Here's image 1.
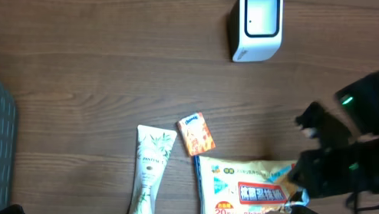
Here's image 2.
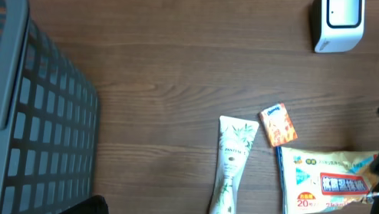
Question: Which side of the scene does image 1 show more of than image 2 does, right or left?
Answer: right

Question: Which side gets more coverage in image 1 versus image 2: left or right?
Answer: right

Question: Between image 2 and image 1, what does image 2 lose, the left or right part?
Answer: right

